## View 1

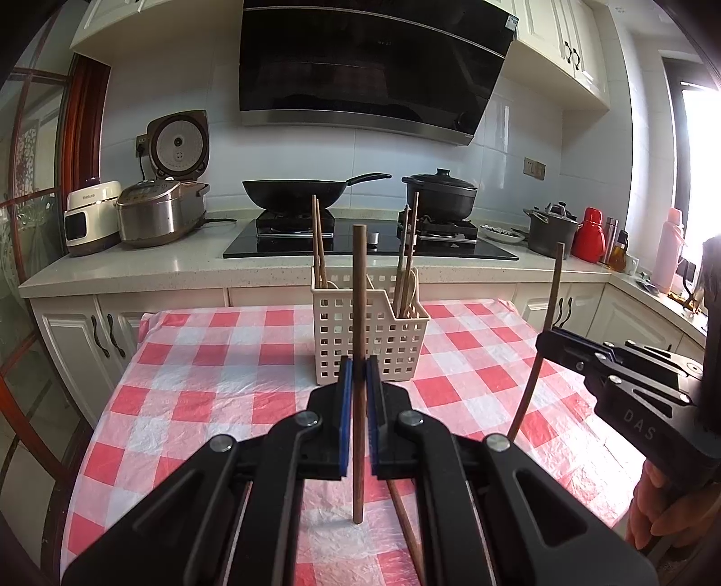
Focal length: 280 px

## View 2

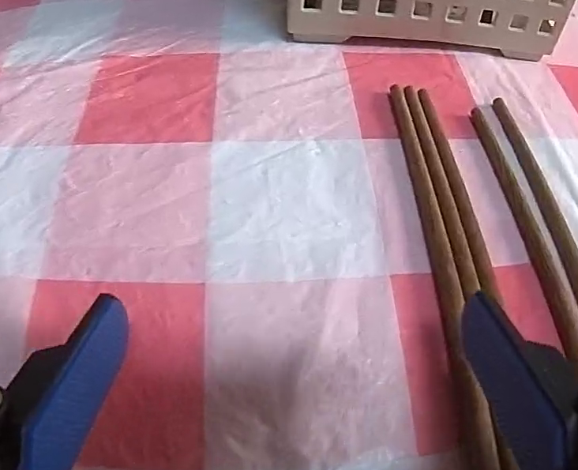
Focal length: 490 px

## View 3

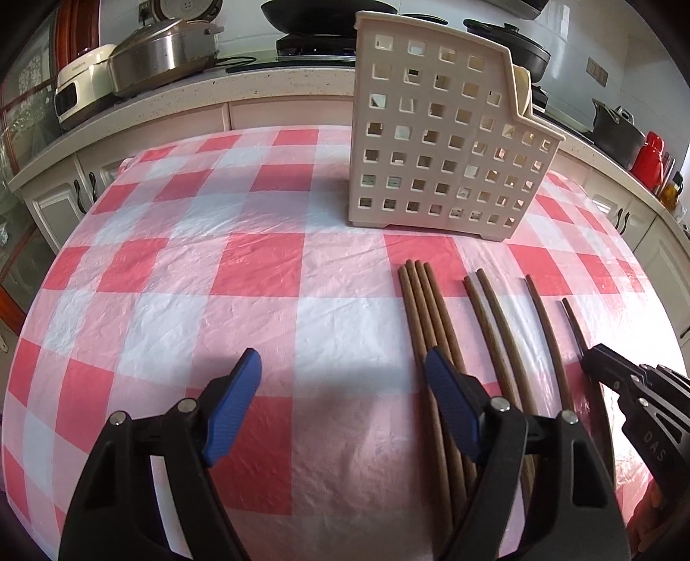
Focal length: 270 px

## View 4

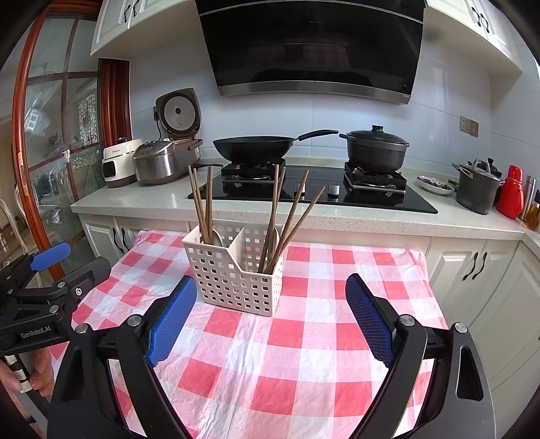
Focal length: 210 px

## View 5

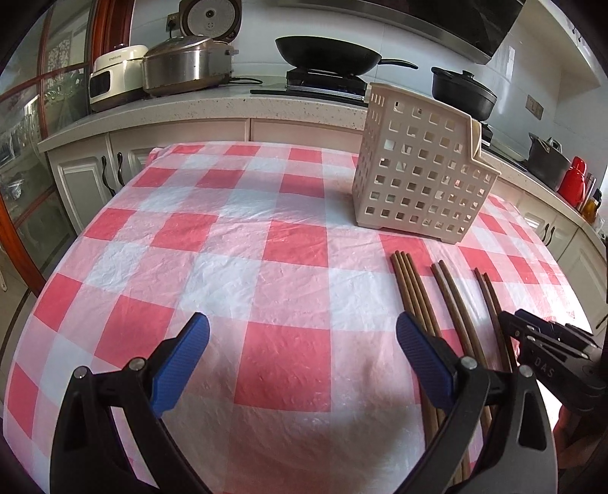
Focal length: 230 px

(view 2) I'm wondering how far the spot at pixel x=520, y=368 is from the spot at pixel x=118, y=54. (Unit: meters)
The Euclidean distance from the spot at pixel x=118, y=54 to the spot at pixel x=520, y=368 measures 0.206 m.

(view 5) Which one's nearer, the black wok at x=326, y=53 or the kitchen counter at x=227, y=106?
Between the black wok at x=326, y=53 and the kitchen counter at x=227, y=106, the one more in the foreground is the kitchen counter.

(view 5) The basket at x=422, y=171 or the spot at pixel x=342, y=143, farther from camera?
Of the basket at x=422, y=171 and the spot at pixel x=342, y=143, the one sitting further away is the spot at pixel x=342, y=143.

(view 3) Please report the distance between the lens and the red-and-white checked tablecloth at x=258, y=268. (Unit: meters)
In camera coordinates, the red-and-white checked tablecloth at x=258, y=268 has a depth of 0.164 m.

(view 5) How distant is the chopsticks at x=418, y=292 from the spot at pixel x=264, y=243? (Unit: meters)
The spot at pixel x=264, y=243 and the chopsticks at x=418, y=292 sit about 0.143 m from each other.

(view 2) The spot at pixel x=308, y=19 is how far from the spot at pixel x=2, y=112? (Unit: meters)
The straight-line distance between the spot at pixel x=2, y=112 and the spot at pixel x=308, y=19 is 0.145 m.

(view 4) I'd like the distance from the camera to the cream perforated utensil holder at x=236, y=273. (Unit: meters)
The cream perforated utensil holder at x=236, y=273 sits 0.307 m from the camera.

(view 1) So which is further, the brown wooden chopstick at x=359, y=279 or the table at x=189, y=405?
Of the brown wooden chopstick at x=359, y=279 and the table at x=189, y=405, the more distant from the viewpoint is the table.

